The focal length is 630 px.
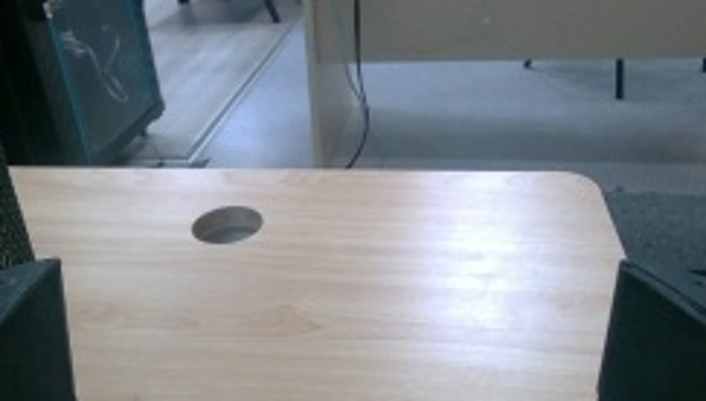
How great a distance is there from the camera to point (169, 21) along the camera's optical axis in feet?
11.410

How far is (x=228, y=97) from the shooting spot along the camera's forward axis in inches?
94.78

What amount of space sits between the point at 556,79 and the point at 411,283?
216.5cm

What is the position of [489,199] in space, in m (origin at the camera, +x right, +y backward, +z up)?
(0.092, -0.448, 0.000)

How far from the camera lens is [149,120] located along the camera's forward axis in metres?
2.035

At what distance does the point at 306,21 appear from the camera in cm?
156.6

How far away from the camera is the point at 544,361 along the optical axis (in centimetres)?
31.0

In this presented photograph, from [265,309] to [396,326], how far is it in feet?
0.243

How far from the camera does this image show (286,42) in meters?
2.991

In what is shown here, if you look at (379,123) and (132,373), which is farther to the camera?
(379,123)

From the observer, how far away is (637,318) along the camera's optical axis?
0.093 m

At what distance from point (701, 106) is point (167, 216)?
2.078m

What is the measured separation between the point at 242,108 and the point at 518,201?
1.958 m

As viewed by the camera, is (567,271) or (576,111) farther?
(576,111)

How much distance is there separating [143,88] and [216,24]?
1.453m

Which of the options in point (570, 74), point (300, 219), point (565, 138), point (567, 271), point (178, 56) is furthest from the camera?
point (178, 56)

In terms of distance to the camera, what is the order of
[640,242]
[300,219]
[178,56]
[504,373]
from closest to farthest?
[504,373]
[300,219]
[640,242]
[178,56]

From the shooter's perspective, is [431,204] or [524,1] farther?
[524,1]

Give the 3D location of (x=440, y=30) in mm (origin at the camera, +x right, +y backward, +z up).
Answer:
(197, -1531, 392)

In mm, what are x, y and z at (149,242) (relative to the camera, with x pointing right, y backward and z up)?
(-139, -419, -29)

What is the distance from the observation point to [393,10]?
152.1 cm

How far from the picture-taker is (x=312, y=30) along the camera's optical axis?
156.9cm

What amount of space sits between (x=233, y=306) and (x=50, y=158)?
4.454 feet
